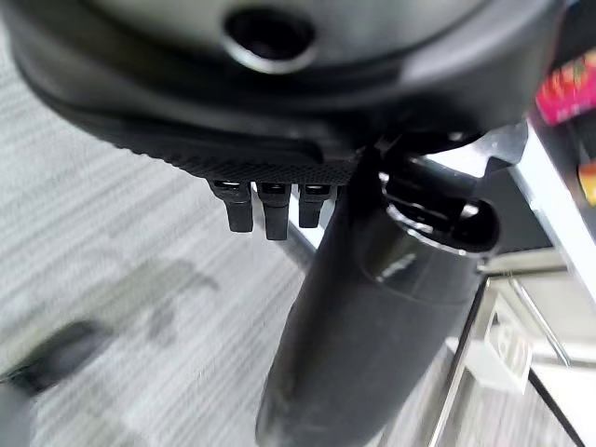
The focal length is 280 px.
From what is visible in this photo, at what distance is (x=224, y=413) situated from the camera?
0.602m

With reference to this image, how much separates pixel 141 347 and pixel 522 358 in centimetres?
136.4

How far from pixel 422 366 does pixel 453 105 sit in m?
0.067

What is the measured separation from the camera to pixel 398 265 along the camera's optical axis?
0.214ft

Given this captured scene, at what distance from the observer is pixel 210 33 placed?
4.1 centimetres

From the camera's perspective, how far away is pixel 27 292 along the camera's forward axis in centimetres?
50.7

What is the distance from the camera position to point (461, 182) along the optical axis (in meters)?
0.066

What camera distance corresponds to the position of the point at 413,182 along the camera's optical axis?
0.068m

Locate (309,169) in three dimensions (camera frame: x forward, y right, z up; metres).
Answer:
(0.076, 0.000, 0.017)

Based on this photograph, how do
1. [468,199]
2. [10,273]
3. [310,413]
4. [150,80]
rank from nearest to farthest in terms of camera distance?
1. [150,80]
2. [468,199]
3. [310,413]
4. [10,273]

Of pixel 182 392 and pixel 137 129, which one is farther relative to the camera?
pixel 182 392

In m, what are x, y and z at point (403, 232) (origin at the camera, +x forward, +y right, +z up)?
(0.063, 0.021, 0.000)

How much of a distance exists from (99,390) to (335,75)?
27.40 inches

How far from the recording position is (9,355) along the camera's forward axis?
0.475 metres

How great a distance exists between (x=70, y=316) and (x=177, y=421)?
290mm

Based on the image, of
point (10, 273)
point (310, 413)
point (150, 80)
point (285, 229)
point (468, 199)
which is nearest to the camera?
point (150, 80)

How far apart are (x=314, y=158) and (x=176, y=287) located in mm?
636

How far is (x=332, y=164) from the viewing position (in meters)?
0.073

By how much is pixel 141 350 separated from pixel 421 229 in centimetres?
65.9

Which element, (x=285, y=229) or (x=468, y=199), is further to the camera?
(x=285, y=229)

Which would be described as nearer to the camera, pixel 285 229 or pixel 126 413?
pixel 285 229

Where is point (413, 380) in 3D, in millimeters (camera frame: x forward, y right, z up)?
(83, 30, -43)

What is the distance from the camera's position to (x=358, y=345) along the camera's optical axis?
0.078 m
